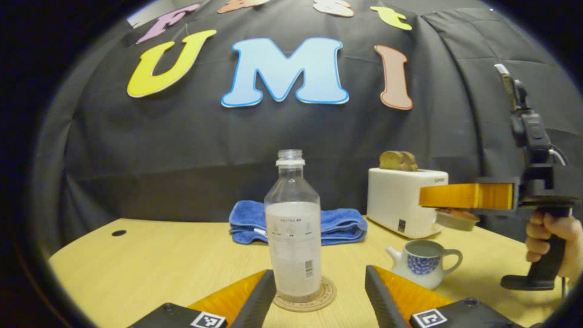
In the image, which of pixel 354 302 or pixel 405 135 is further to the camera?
pixel 405 135

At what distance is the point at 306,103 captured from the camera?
1.751ft

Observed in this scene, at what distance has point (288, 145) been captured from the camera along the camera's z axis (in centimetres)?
53.5

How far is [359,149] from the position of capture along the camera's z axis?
546 millimetres

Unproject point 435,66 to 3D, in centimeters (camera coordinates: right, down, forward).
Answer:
(48.2, -43.1, 45.4)

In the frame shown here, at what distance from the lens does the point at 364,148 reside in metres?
0.55

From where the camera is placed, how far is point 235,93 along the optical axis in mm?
526

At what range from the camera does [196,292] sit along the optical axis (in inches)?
7.99

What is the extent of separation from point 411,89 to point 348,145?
1.047ft

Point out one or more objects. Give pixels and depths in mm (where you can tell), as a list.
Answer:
- wooden table (128, 269)
- white teapot (425, 261)
- folded blue towel (341, 227): 381 mm
- round coaster (308, 298): 187 mm
- white toaster (403, 200): 364 mm
- teapot lid (458, 218)

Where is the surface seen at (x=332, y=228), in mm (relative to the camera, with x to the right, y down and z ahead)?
(87, 156, 381)

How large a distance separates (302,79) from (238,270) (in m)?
0.57

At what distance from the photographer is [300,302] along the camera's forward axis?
0.606ft

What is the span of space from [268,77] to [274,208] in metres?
0.49

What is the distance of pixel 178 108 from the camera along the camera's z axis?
0.52 m

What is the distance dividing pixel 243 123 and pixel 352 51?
455 millimetres

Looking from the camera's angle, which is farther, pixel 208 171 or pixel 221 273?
pixel 208 171

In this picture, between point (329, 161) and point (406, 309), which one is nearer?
point (406, 309)
